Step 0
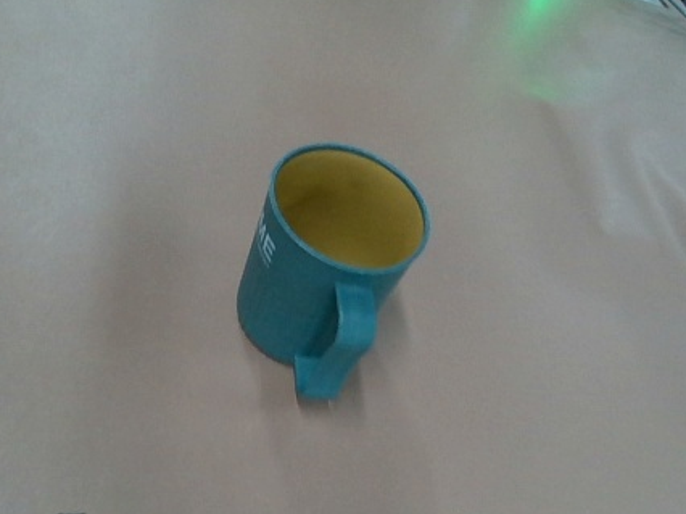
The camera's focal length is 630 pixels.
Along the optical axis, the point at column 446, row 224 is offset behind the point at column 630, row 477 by 4in.
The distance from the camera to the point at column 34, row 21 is 18in.
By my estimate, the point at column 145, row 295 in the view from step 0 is 13in from the camera.
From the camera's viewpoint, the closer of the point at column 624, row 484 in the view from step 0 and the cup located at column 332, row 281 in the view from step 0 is the cup located at column 332, row 281 in the view from step 0.
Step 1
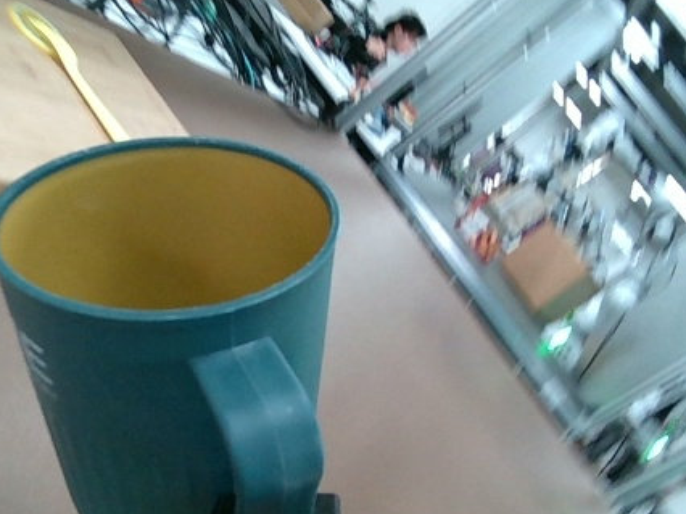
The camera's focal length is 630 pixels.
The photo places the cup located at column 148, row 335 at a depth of 5in.
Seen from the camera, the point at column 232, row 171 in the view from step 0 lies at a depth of 16in.
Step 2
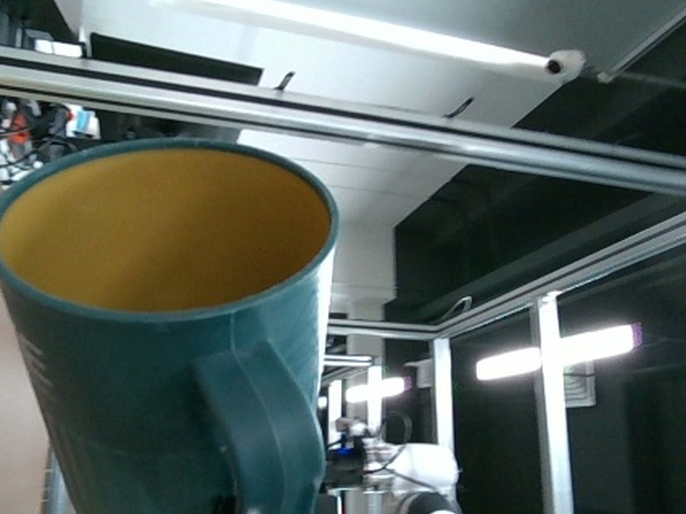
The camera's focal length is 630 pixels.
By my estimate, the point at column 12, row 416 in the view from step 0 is 11in from the camera.
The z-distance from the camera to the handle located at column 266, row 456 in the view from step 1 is 5in.
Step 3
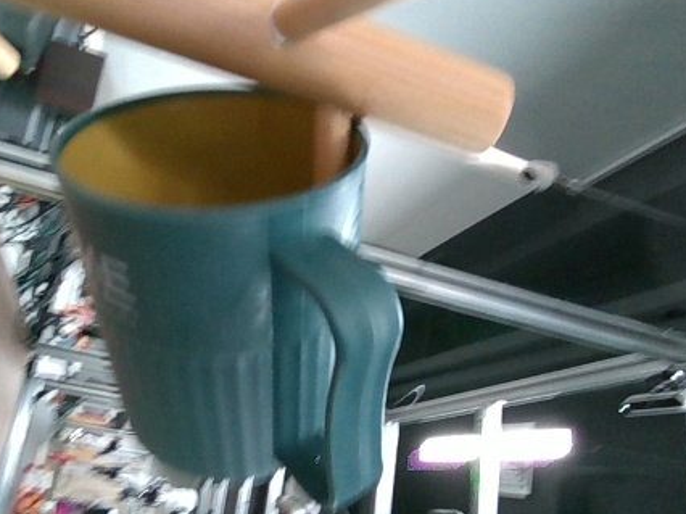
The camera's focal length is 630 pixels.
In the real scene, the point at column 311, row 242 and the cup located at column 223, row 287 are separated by 1in, point to point.
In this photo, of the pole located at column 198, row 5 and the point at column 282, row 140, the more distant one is the point at column 282, row 140.
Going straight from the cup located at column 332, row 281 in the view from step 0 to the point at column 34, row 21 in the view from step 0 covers 13in.
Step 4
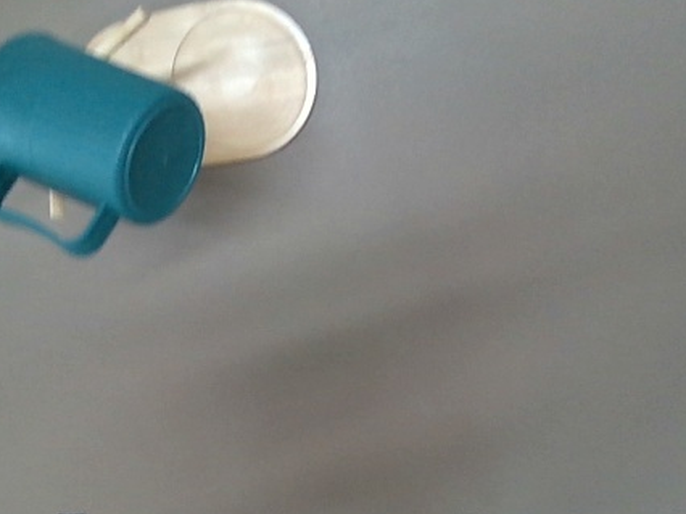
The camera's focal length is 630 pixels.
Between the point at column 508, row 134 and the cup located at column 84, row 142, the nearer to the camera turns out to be the cup located at column 84, row 142.
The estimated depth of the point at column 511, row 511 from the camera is 26in.
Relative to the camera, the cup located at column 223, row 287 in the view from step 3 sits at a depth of 6in.
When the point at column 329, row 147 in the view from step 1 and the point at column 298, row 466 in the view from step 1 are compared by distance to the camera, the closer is the point at column 298, row 466 in the view from step 1.
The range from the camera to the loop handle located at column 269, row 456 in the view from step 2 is 5in.
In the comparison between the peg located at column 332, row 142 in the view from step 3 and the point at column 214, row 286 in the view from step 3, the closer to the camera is the point at column 214, row 286 in the view from step 3.
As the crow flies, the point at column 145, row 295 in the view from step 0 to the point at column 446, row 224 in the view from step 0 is 9in.
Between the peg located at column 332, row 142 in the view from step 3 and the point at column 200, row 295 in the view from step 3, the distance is 2in.
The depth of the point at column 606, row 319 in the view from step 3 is 41in.
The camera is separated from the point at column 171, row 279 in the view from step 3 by 6in.
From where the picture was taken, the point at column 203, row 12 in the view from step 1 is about 46in away.
